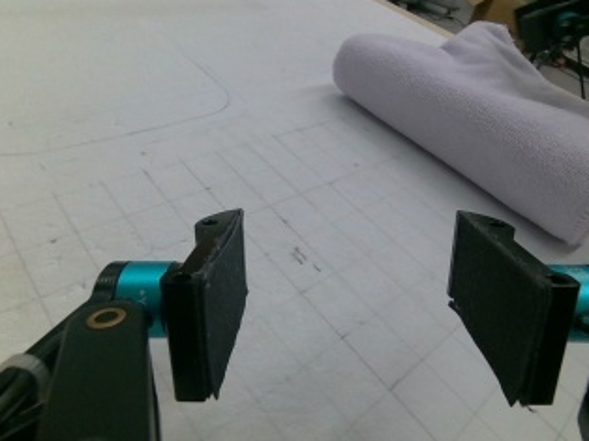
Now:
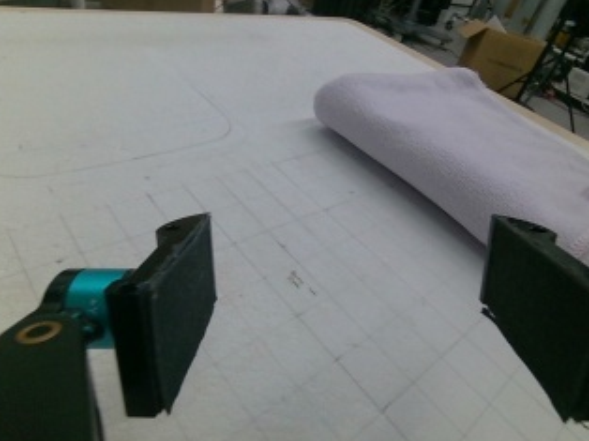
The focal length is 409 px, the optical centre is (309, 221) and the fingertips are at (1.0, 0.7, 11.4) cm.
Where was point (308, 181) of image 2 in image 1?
[311, 154]
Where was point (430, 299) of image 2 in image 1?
[439, 274]
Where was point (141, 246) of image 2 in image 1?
[139, 224]
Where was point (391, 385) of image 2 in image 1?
[399, 363]
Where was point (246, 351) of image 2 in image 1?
[248, 331]
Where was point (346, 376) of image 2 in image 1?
[352, 354]
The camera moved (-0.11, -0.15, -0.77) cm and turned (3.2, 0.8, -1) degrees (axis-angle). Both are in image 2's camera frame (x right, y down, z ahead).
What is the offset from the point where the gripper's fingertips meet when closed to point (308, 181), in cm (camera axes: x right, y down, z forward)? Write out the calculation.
Match in image 1: (311, 154)
Lens distortion: small
Without the rotation = (311, 154) rotated by (-3.2, -0.8, 1) degrees = (306, 177)
Parallax in y = 177 - 181 = -4 px, too small to triangulate
Estimated depth ≈ 24.6 cm
Right of the camera = (x - centre x) × depth / focal length = (308 - 309) × 24.6 / 409 = -0.1 cm
Down from the camera = (y - centre y) × depth / focal length = (181 - 221) × 24.6 / 409 = -2.4 cm
Offset = (right, down, depth) - fingertips = (-0.1, -2.4, 24.6) - (1.0, 0.7, 11.4) = (-1.1, -3.1, 13.2) cm
Between the fingers? no
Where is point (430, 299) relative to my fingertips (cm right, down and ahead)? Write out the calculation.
Match in image 1: (439, 274)
Lens distortion: small
Without the rotation = (439, 274) rotated by (-3.2, -0.8, 1) degrees = (433, 299)
Parallax in x = 433 - 430 = 3 px, too small to triangulate
Estimated depth ≈ 19.4 cm
Right of the camera = (x - centre x) × depth / focal length = (430 - 309) × 19.4 / 409 = 5.7 cm
Down from the camera = (y - centre y) × depth / focal length = (299 - 221) × 19.4 / 409 = 3.7 cm
Offset = (right, down, depth) - fingertips = (5.7, 3.7, 19.4) - (1.0, 0.7, 11.4) = (4.7, 3.0, 8.0) cm
Between the fingers? no
